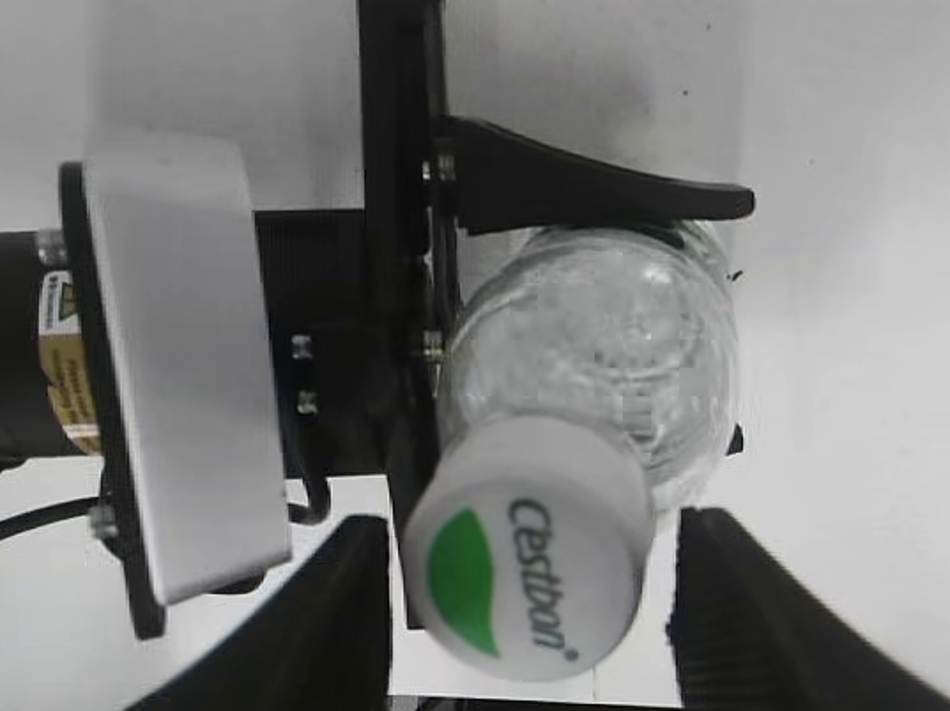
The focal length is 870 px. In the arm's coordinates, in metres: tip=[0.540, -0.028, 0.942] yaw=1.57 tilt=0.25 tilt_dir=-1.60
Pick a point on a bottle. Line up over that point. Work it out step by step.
Bottle: pixel (586, 381)
Spot straight below the gripper: (534, 574)
Gap right in the picture: about -0.001 m
Gap up in the picture: about 0.011 m
Picture right, in the arm's axes = (cos(yaw), sin(yaw)) = (cos(1.57), sin(1.57)) = (0.001, 1.000)
Picture up, in the arm's axes = (-sin(yaw), cos(yaw)) = (-1.000, 0.001)
Move = gap right * picture right + gap up * picture up = -0.001 * (0.001, 1.000) + 0.011 * (-1.000, 0.001) = (-0.011, -0.001) m
Target = tip + move = (0.540, -0.028) + (-0.011, -0.001) = (0.529, -0.029) m
Length of the move = sqrt((-0.011)^2 + (-0.001)^2) = 0.011 m
Lined up already (within 0.02 m)? 0.011 < 0.02, so yes
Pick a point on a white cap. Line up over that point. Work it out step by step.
White cap: pixel (531, 529)
Spot straight below the gripper: (534, 574)
Gap right in the picture: about 0.002 m
Gap up in the picture: about 0.014 m
Picture right, in the arm's axes = (cos(yaw), sin(yaw)) = (cos(1.57), sin(1.57)) = (0.001, 1.000)
Picture up, in the arm's axes = (-sin(yaw), cos(yaw)) = (-1.000, 0.001)
Move = gap right * picture right + gap up * picture up = 0.002 * (0.001, 1.000) + 0.014 * (-1.000, 0.001) = (-0.014, 0.002) m
Target = tip + move = (0.540, -0.028) + (-0.014, 0.002) = (0.526, -0.026) m
Length of the move = sqrt((-0.014)^2 + 0.002^2) = 0.014 m
Lined up already (within 0.02 m)? 0.014 < 0.02, so yes
